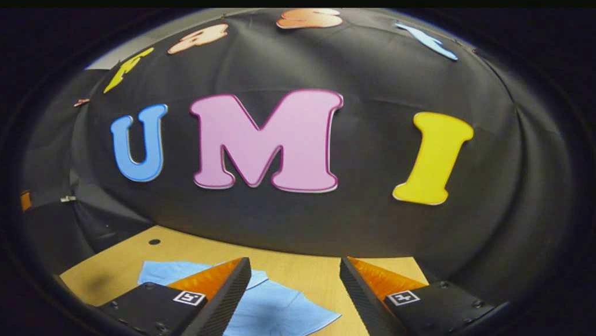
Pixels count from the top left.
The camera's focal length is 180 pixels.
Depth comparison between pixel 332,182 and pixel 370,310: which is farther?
pixel 332,182
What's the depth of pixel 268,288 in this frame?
37.1 cm
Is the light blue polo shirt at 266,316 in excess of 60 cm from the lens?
no
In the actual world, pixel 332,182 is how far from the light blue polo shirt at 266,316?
41.6 cm
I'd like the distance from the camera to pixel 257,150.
41.2 cm
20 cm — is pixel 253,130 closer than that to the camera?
no
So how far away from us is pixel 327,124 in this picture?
37.7 cm
